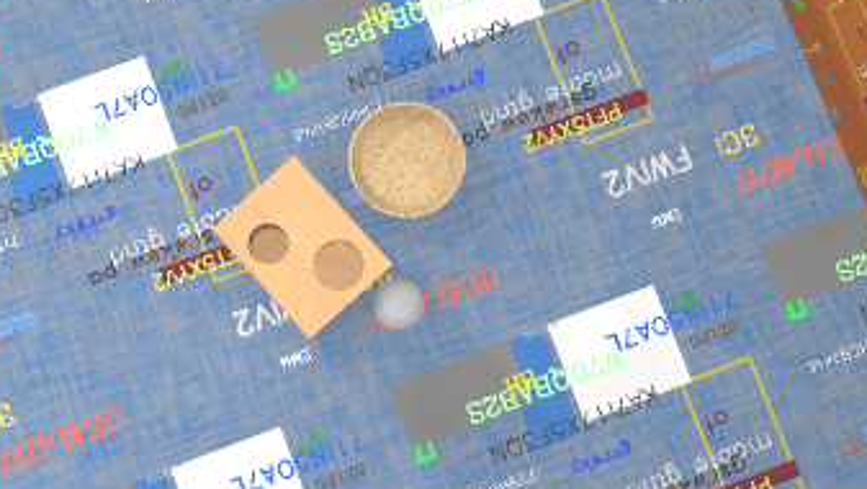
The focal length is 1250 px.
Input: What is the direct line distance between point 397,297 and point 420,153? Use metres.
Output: 0.134
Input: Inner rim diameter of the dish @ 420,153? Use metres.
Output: 0.095
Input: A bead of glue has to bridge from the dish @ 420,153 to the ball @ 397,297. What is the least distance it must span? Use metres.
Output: 0.052
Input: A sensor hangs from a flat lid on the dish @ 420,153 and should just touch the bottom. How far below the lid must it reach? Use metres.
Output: 0.012
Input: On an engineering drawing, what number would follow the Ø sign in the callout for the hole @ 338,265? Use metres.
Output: 0.041
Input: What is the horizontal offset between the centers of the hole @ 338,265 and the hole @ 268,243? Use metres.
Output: 0.059
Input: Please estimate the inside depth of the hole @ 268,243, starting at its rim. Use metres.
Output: 0.042
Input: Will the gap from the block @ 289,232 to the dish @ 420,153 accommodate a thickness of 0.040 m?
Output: No
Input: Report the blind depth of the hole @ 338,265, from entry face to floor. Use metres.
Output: 0.021
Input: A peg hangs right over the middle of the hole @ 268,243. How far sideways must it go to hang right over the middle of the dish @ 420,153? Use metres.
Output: 0.138
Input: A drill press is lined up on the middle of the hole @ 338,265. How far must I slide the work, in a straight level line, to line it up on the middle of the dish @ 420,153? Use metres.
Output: 0.111
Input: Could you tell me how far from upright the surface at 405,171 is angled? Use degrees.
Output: 90
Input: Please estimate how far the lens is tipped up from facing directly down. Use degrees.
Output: 7
